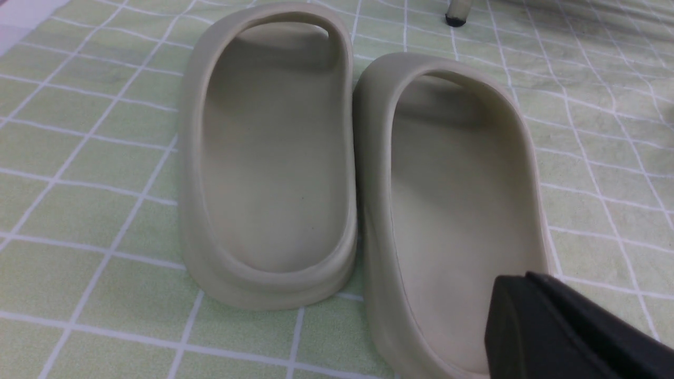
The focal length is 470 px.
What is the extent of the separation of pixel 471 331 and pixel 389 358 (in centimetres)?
4.2

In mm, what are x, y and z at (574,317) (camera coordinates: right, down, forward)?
(47, 25, 97)

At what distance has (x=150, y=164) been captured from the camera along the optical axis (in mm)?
276

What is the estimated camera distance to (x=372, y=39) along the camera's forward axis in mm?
435

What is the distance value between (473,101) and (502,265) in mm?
107

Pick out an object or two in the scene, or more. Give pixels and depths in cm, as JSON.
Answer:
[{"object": "beige slide", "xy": [453, 200], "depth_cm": 28.5}]

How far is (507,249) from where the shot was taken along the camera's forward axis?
26.4 centimetres

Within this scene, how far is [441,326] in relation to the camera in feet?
0.738

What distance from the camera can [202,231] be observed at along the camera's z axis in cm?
21.1

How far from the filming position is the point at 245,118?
0.978 ft

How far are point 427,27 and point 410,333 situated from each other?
362 millimetres

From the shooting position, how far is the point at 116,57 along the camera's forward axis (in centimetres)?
34.1

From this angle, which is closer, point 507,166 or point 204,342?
point 204,342

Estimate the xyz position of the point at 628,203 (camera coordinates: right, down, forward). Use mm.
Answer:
(201, 6, 334)

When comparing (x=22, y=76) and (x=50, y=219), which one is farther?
(x=22, y=76)

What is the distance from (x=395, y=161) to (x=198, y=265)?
13.6 cm

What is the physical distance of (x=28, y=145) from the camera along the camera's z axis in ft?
0.884

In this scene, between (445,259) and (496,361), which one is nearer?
(496,361)
